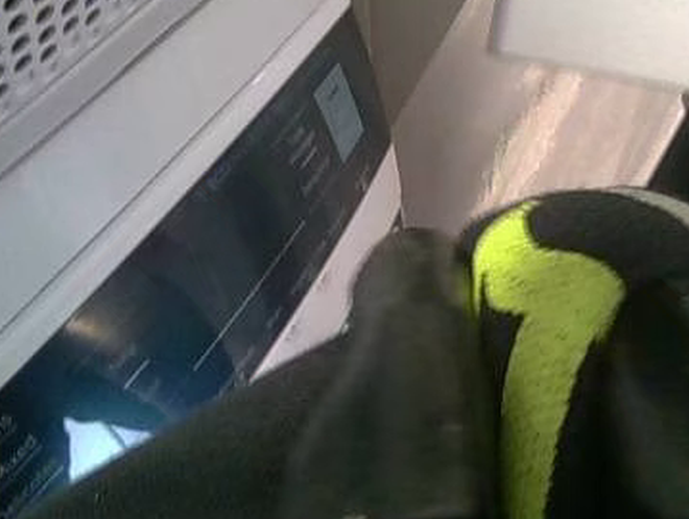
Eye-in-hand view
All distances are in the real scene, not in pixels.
The vector from the point at (175, 293) to the point at (223, 81) has a length of 7.7 centimeters.
The point at (292, 262) sits 33.7 centimeters from the camera.
Seen from the camera, the point at (175, 293) lies at a depth of 28.7 centimeters.
Of the two, the point at (114, 235) and the point at (471, 200), the one nearest the camera is the point at (114, 235).
From where the picture was taken, the point at (223, 81) is about 27.9 centimeters away.
By my estimate, the point at (146, 102) is 24.7 centimeters from the camera.
The point at (471, 200) and the point at (292, 262) sit about 15.4 centimeters from each other.
The actual distance between the point at (114, 235) and the point at (146, 102) is close to 4.4 centimeters.
